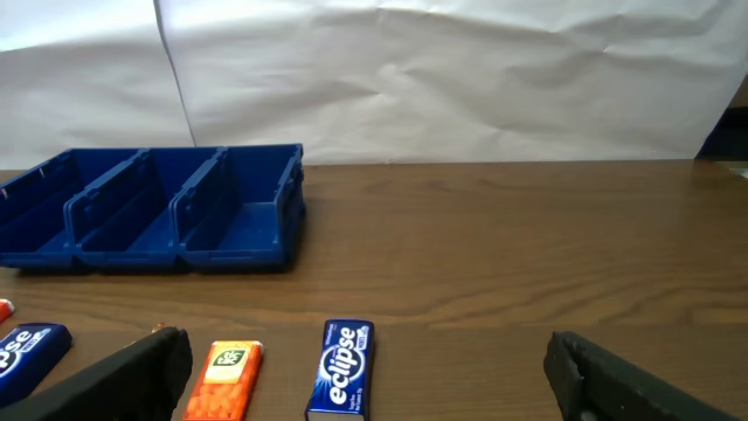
> Find the left/right offset of the blue pack at (339, 399) relative to the tips of the gripper.
2.3 cm to the left to line up with the blue pack at (339, 399).
> Work out how much the end effector should move sideways and vertically to point at the orange box at (222, 393).
It needs 10.1 cm to the left and 15.1 cm down.
> Moving forward 5 cm along where it's aimed, does the hand stay short of the orange box at (222, 393)? Answer yes or no.
yes
> Determine the axial distance between the fingertips and the blue pack at (339, 399).
8.6 cm forward.
> Teleop question: on the wrist feed, do I drive up or down to aim at the blue pack at (339, 399)?
I'd say down.
